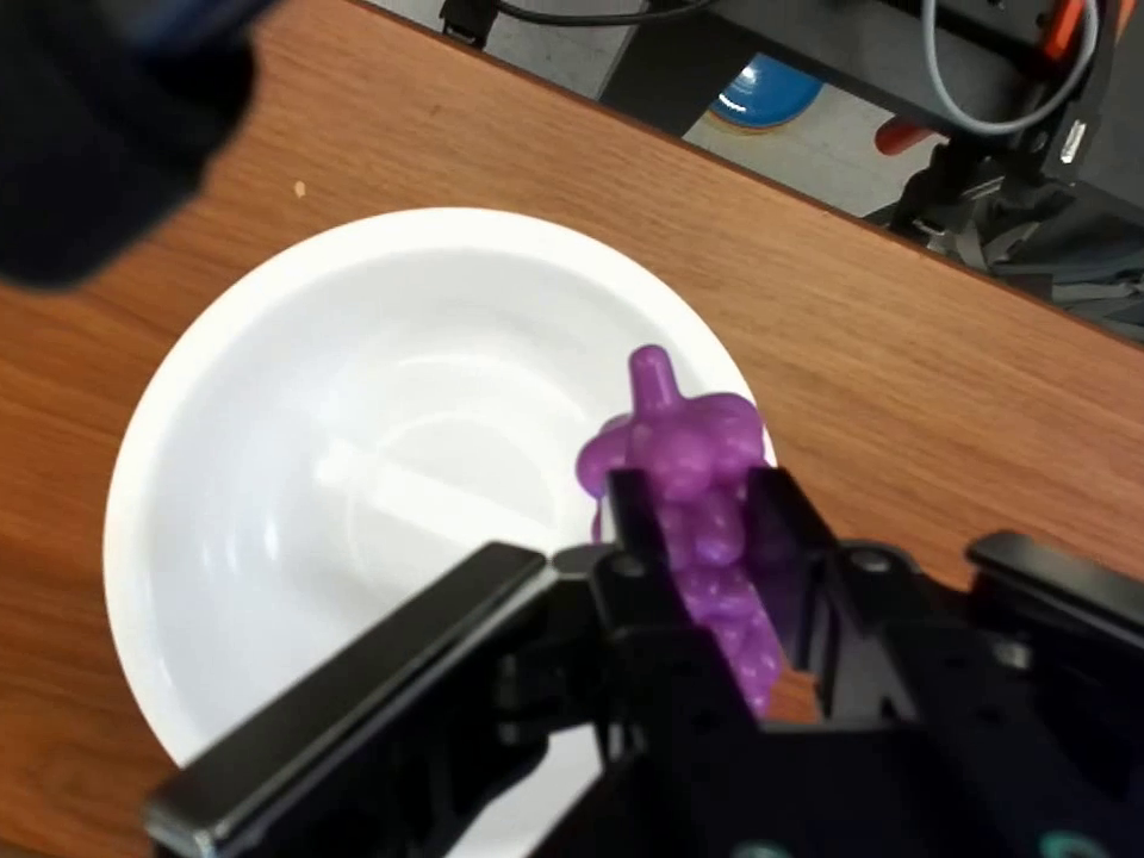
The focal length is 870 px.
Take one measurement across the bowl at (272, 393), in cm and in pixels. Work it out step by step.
Actual size ≈ 18.4 cm
Edge pixels: (105, 579), (650, 274)
Apparent size = √((650 - 105)² + (579 - 274)²) = 625 px
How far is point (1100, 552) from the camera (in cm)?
37.2
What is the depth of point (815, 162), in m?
1.173
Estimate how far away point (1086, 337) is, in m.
0.368
